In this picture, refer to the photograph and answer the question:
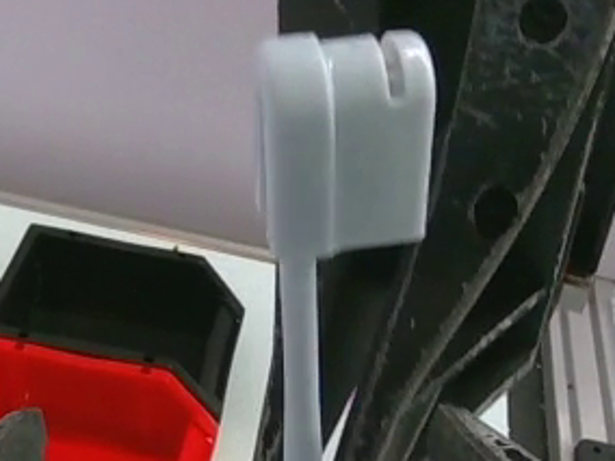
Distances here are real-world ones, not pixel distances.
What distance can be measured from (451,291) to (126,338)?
55.8 centimetres

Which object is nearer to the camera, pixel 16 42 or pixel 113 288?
pixel 113 288

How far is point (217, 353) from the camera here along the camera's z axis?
63.5cm

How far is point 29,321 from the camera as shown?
25.64 inches

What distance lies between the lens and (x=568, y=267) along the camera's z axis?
7.93 inches

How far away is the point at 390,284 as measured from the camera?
17.5 centimetres

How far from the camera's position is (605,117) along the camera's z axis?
0.18 metres

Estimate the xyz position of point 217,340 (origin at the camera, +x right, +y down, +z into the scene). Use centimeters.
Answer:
(-7.0, 8.6, 64.5)

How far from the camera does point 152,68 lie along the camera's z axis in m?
0.77

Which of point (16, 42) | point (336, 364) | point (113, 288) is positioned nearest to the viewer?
point (336, 364)

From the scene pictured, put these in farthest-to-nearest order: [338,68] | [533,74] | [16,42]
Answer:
[16,42] → [533,74] → [338,68]

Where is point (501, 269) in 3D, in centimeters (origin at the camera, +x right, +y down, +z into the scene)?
(4.2, 0.9, 18.7)

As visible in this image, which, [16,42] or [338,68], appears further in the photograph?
[16,42]

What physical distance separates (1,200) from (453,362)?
0.74 metres

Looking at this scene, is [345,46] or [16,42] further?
[16,42]

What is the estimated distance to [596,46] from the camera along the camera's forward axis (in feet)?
0.47

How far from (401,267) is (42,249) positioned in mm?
544

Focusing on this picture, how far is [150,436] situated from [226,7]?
35.9 cm

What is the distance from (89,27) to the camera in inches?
29.44

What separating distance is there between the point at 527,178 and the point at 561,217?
2.8cm

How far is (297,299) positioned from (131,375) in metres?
0.46

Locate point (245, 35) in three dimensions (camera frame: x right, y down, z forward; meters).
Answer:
(-0.054, -0.164, 0.736)

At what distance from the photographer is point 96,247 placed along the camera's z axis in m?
0.65
